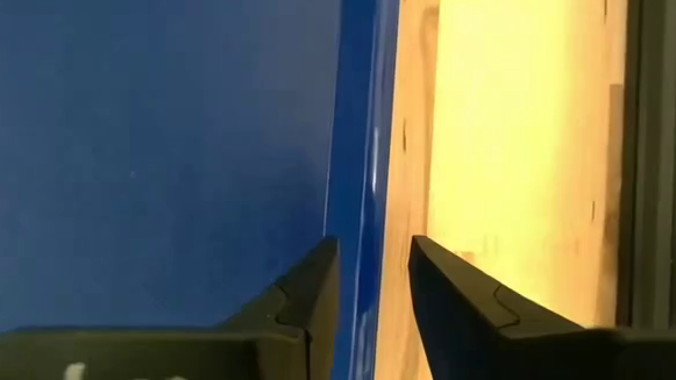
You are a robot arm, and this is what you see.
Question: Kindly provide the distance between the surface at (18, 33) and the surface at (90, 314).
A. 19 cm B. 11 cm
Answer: B. 11 cm

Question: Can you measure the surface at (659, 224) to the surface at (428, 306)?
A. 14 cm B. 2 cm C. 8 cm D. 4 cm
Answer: A. 14 cm

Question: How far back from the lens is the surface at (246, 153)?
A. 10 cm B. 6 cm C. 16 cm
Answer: C. 16 cm

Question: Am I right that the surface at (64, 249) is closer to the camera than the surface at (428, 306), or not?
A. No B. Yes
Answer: A. No

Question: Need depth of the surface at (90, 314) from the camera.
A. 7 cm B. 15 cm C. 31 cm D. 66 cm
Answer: B. 15 cm

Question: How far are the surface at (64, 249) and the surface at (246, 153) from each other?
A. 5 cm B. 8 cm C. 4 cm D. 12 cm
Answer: B. 8 cm

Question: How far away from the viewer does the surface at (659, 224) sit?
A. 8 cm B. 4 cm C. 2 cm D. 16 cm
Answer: D. 16 cm

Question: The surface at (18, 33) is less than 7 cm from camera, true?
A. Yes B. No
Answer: B. No

